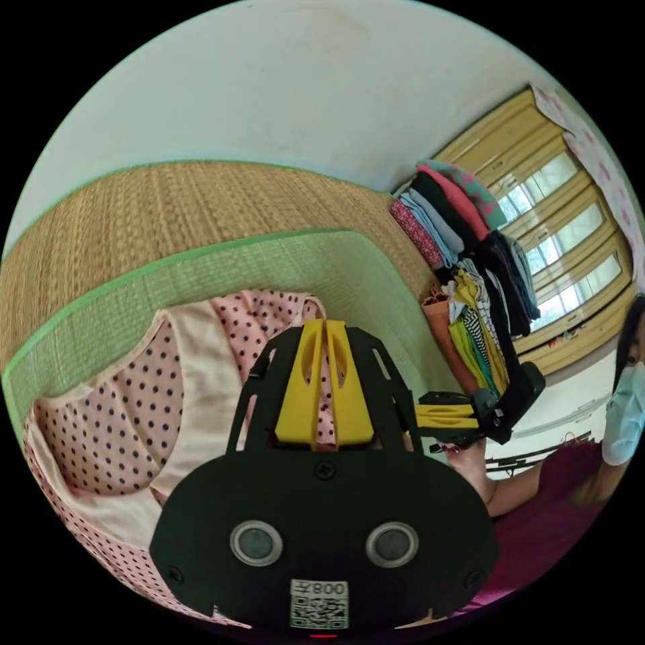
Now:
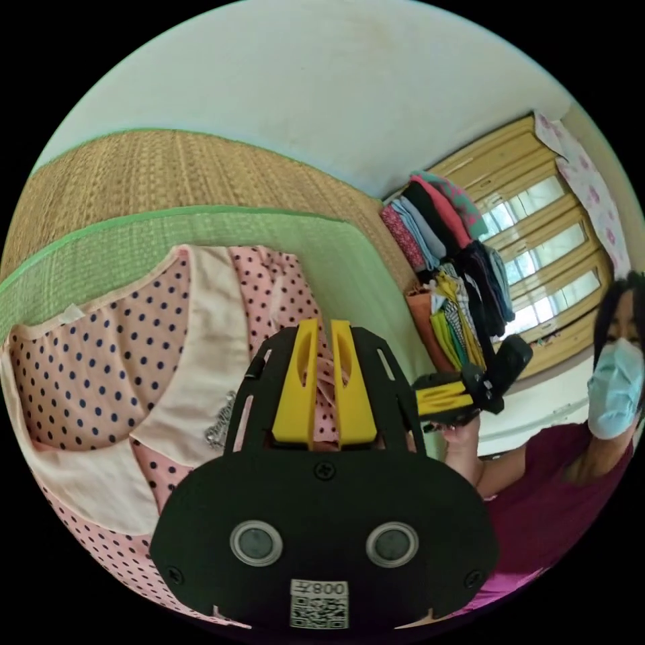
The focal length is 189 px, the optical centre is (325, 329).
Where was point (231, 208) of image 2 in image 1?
[214, 247]
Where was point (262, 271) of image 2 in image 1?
[249, 319]
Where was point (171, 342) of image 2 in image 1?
[171, 406]
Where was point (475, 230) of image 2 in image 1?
[492, 219]
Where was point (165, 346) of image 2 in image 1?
[167, 410]
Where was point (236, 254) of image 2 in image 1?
[220, 306]
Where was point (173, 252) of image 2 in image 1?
[157, 317]
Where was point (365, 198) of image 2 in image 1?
[372, 194]
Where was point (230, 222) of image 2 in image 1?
[213, 265]
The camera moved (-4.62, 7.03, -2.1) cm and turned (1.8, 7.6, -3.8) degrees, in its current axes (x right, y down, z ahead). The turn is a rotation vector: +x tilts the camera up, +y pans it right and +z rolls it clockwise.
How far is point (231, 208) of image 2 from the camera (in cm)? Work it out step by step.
Match in image 1: (214, 247)
Lens distortion: too large to triangulate
Depth by eye ~ 27.3 cm
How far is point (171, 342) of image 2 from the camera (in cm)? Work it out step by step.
Match in image 1: (171, 406)
Lens distortion: too large to triangulate
Depth by eye ~ 15.7 cm
